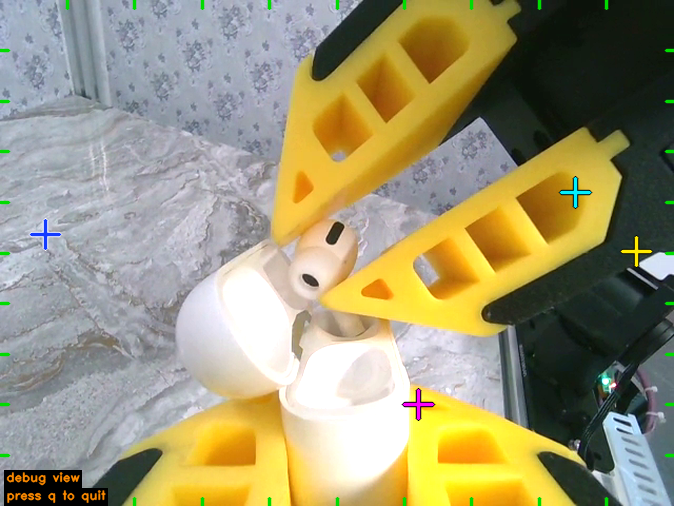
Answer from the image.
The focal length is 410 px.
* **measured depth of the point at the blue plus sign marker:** 42 centimeters
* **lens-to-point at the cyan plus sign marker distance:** 7 centimeters
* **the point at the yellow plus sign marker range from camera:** 7 centimeters
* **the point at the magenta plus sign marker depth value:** 8 centimeters
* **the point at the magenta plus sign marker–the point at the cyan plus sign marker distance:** 5 centimeters
